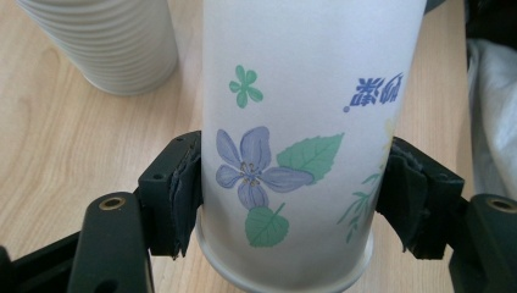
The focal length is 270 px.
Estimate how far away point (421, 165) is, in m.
0.077
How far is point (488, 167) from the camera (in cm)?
22.6
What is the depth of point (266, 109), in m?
0.061
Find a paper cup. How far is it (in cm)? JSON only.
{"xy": [307, 60], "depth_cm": 5.5}
